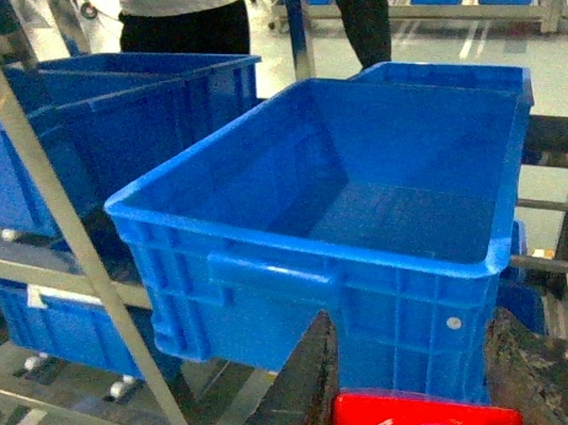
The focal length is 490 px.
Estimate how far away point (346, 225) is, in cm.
69.4
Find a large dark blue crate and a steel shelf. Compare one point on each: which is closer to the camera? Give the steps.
Large dark blue crate: pixel (357, 203), depth: about 74.2 cm
Steel shelf: pixel (21, 149), depth: about 50.3 cm
Comparison: 50.3 < 74.2
Closer: steel shelf
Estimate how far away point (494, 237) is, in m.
0.347
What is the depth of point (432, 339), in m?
0.354
